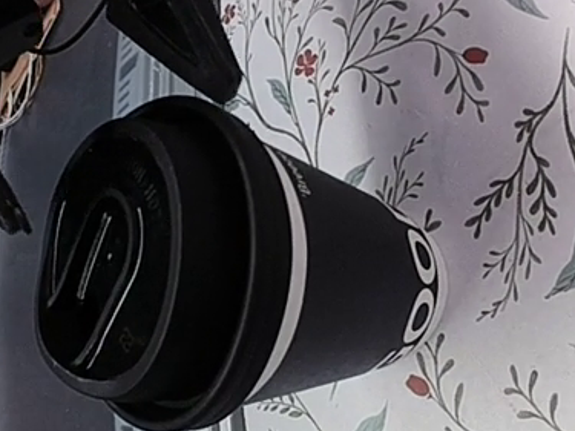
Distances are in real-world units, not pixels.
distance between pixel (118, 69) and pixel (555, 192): 37.0 cm
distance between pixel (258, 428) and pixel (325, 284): 14.9 cm
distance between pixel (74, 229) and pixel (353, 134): 14.0 cm
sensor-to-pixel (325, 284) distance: 12.7 cm
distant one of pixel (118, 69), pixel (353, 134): Pixel (118, 69)
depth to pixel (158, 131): 11.6 cm
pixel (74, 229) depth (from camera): 13.3 cm
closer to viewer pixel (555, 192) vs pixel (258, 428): Pixel (555, 192)
